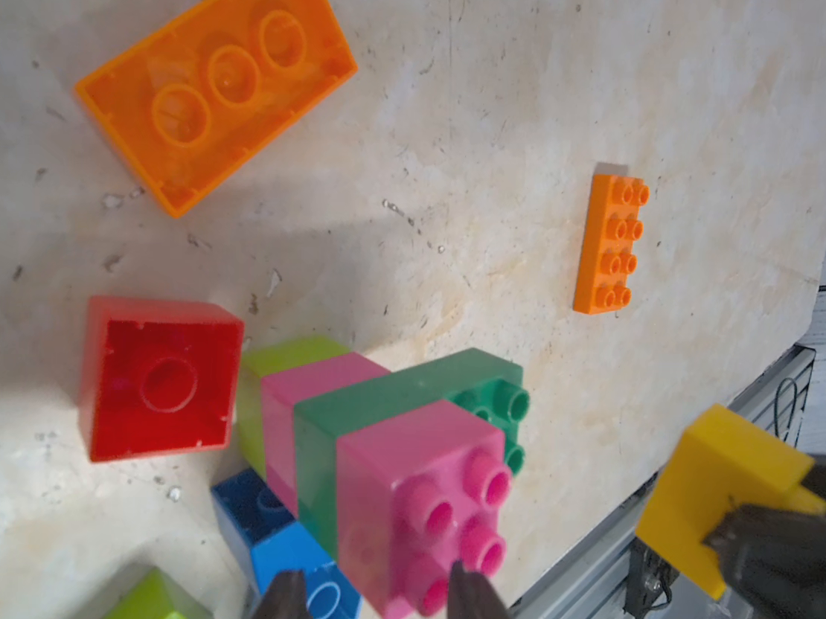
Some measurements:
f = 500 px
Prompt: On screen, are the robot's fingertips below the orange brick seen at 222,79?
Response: yes

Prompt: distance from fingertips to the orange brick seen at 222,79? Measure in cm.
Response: approx. 10.9 cm

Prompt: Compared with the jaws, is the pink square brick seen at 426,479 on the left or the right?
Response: right

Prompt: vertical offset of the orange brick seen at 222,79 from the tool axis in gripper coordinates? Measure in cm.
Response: 7.9 cm up

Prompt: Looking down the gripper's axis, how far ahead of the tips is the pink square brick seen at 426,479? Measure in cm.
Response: approx. 0.6 cm

